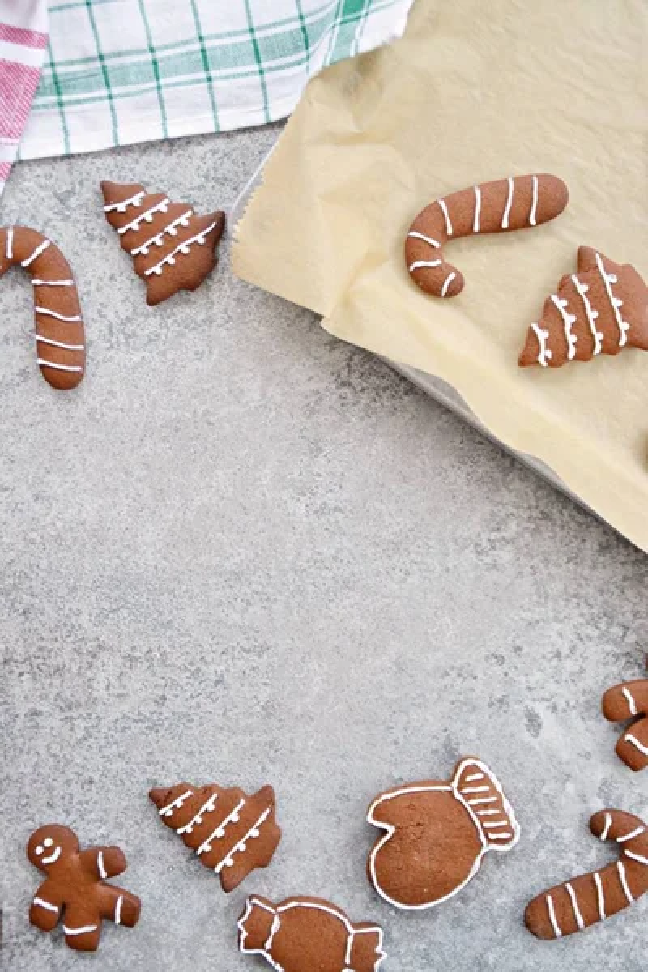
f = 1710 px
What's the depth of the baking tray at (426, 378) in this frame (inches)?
32.2 inches
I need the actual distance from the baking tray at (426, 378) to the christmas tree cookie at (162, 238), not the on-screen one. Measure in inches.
5.7 inches
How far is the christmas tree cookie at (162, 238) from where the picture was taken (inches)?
32.7 inches
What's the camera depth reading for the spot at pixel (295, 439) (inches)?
33.0 inches
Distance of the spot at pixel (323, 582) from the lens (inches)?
32.9 inches
